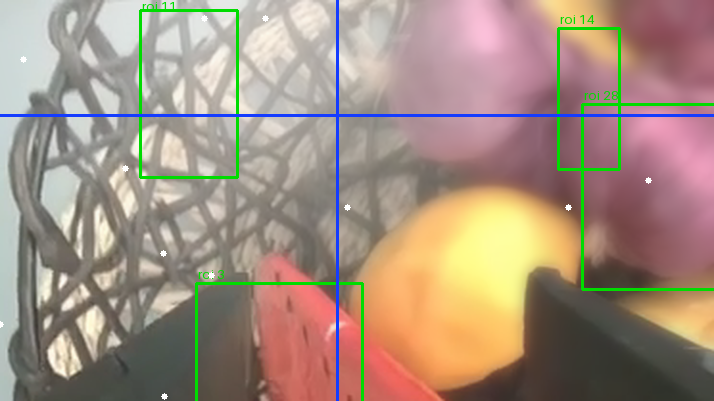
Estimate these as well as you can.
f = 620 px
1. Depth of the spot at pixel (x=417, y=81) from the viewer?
17.0cm
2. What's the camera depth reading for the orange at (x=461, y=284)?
17.1cm
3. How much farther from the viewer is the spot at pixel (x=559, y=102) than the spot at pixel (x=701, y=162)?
2.5cm
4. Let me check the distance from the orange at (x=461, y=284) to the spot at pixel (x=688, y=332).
6.0cm
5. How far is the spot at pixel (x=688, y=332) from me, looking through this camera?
16.6cm
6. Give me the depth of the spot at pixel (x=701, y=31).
18.7cm
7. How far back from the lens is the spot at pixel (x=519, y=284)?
17.1cm
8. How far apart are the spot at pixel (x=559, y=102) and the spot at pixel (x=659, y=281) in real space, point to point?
5.8cm
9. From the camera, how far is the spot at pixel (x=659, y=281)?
17.8cm
